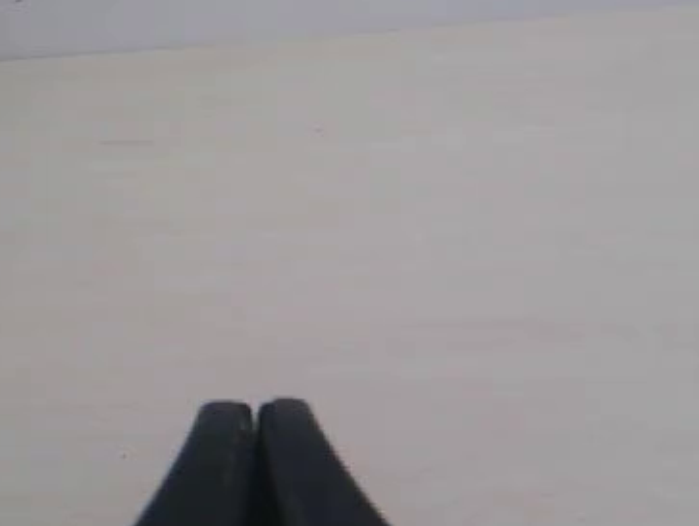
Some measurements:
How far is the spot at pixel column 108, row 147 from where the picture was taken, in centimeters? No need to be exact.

56 centimeters

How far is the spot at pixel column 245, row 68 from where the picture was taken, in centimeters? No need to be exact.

65 centimeters

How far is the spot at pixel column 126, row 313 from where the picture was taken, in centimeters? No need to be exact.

43 centimeters

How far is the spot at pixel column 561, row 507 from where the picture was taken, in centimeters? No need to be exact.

35 centimeters

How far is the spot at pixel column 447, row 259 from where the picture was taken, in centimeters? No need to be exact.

47 centimeters

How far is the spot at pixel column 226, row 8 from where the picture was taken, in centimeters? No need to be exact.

66 centimeters

